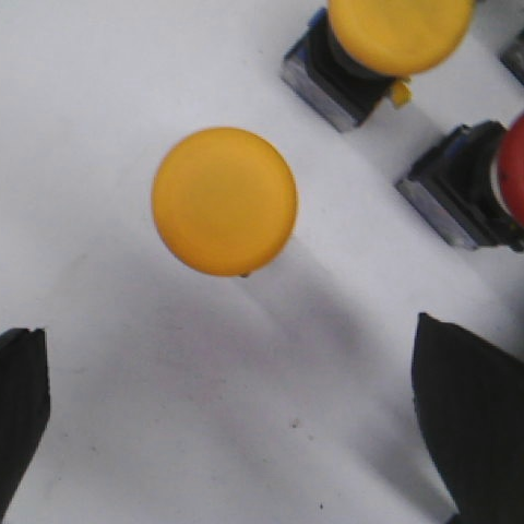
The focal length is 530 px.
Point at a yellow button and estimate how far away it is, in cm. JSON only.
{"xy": [224, 188], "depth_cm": 13.7}
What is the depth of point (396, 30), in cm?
13.9
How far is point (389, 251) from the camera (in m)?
0.21
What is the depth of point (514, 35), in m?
0.22
